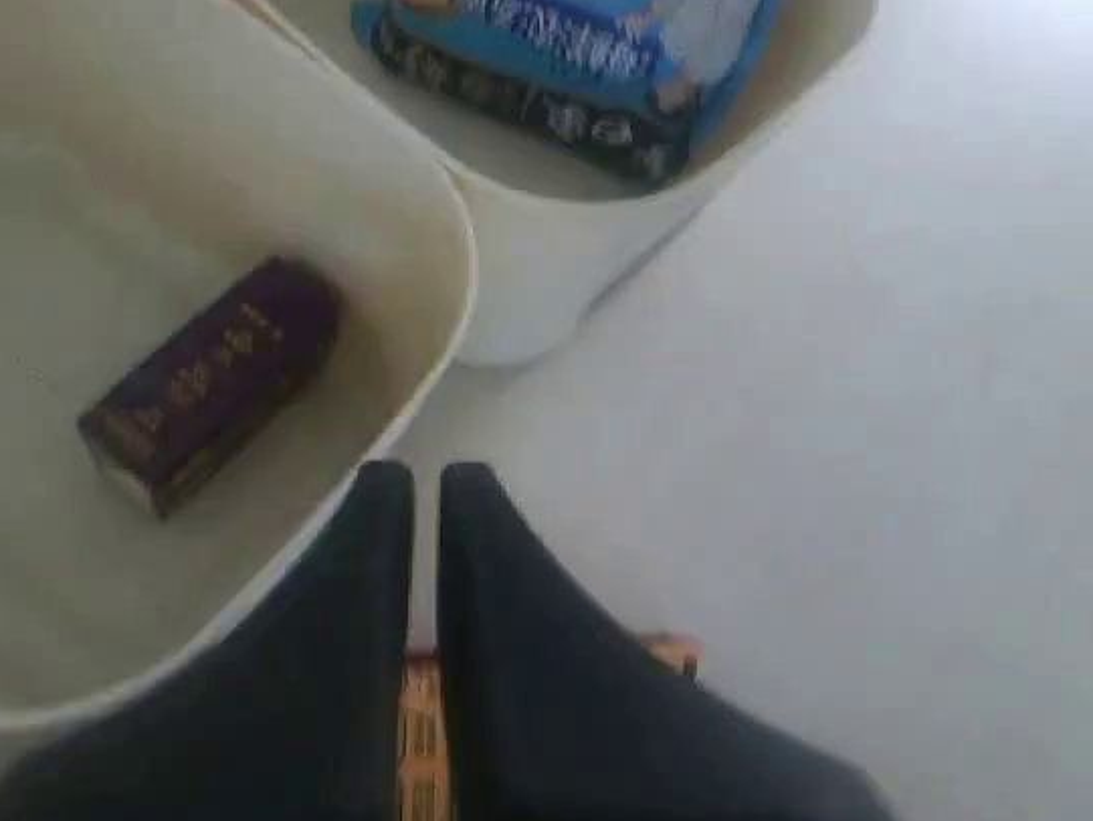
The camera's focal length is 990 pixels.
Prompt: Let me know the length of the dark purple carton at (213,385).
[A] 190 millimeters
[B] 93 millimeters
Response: B

